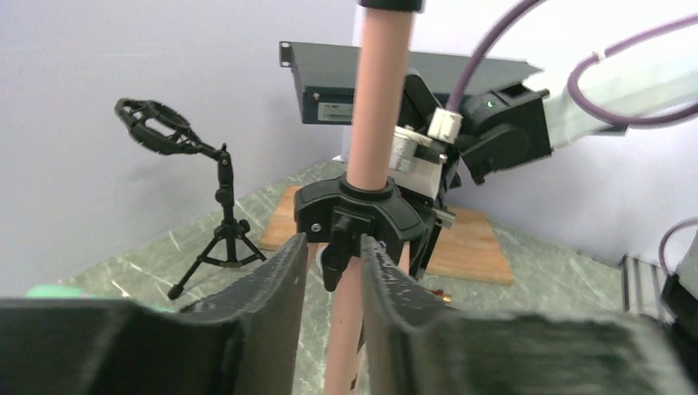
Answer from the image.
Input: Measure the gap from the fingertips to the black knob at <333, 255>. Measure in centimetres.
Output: 0.7 centimetres away.
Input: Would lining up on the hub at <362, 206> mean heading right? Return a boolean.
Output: true
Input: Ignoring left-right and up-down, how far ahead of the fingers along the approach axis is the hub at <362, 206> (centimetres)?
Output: 1.6 centimetres or so.
